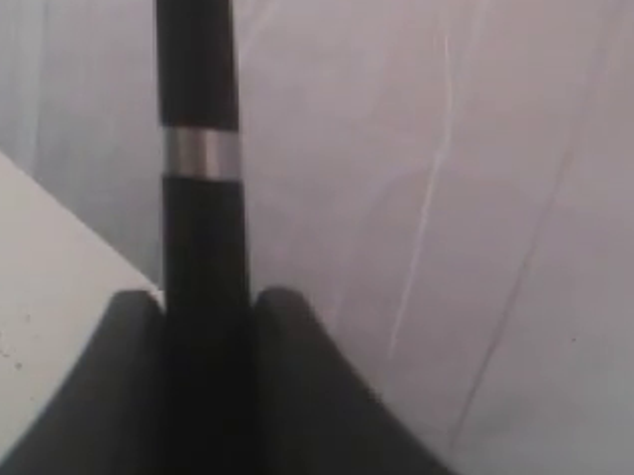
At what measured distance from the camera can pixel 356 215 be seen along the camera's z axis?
518mm

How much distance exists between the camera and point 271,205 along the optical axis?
561 millimetres

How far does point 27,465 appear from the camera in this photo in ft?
0.270

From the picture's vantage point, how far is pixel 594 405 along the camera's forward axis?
1.501 feet

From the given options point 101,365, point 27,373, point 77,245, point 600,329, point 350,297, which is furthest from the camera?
point 350,297

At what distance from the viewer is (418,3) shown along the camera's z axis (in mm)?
447

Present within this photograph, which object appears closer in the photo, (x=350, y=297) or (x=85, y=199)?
(x=350, y=297)

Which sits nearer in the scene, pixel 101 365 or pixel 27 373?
pixel 101 365

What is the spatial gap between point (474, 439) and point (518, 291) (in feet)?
0.293

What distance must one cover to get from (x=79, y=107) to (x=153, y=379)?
1.930 feet

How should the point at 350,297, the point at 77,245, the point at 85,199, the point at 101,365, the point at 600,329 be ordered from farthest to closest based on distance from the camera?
the point at 85,199, the point at 350,297, the point at 77,245, the point at 600,329, the point at 101,365

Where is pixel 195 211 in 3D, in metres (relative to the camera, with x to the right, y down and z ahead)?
(-0.014, -0.003, 0.111)

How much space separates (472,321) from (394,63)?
0.127 m

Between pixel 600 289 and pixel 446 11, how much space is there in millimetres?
133

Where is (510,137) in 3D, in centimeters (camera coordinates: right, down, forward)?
(8.3, -4.4, 43.9)

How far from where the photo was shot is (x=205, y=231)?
0.111 m

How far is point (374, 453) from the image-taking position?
85 mm

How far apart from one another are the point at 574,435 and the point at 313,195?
0.168 m

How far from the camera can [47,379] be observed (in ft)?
1.332

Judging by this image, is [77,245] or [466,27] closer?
[466,27]

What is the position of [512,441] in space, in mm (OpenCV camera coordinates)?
(89, 93, 497)

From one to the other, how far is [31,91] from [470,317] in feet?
1.237

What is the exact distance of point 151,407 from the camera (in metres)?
0.099
